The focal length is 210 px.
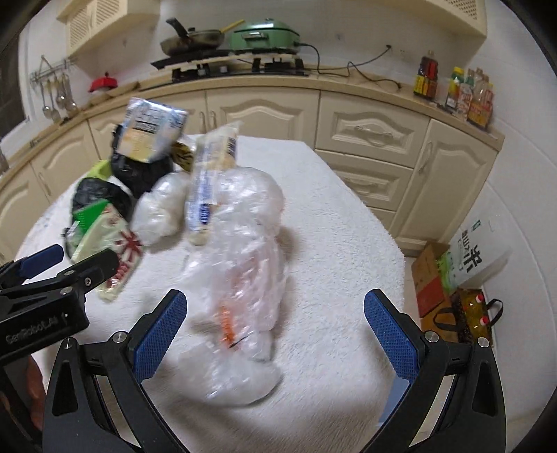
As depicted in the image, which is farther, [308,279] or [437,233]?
[437,233]

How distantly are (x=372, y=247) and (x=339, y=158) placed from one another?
619 millimetres

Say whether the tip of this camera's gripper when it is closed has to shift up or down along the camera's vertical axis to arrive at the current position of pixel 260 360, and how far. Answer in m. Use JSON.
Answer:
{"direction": "down", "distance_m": 0.037}

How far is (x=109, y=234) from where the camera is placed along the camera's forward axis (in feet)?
0.449

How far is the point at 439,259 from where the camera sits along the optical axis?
0.772 metres

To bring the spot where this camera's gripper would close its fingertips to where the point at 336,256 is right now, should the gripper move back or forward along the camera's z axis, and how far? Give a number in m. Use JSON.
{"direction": "forward", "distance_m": 0.033}

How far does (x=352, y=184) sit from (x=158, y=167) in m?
0.729

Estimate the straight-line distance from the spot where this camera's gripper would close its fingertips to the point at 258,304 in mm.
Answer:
19

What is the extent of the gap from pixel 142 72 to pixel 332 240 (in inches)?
64.81

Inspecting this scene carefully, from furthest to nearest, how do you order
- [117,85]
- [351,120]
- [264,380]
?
[117,85], [351,120], [264,380]

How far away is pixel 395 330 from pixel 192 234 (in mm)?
143

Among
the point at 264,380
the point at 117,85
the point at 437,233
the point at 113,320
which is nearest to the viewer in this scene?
the point at 264,380

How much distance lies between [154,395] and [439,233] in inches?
45.87

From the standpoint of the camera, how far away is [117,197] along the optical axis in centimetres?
17.1

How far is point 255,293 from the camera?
0.378 feet

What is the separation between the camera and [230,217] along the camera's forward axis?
126 mm

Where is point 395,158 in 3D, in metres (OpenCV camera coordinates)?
(0.437, -0.251, 0.652)

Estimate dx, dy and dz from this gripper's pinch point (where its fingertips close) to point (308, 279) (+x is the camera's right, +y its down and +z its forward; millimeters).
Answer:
(23, 0, 21)

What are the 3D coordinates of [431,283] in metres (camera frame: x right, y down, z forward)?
(0.698, 0.244, 0.745)

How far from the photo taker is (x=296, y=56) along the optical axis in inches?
27.30

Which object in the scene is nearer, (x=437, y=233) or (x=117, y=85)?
(x=437, y=233)

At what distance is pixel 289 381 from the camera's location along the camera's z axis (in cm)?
10.0

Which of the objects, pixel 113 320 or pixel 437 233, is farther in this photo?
pixel 437 233

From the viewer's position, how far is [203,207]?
0.154m

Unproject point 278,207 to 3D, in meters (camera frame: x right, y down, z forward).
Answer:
(0.003, -0.014, 0.136)

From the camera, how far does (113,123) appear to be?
73.5 cm

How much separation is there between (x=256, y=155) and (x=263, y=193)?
17.1cm
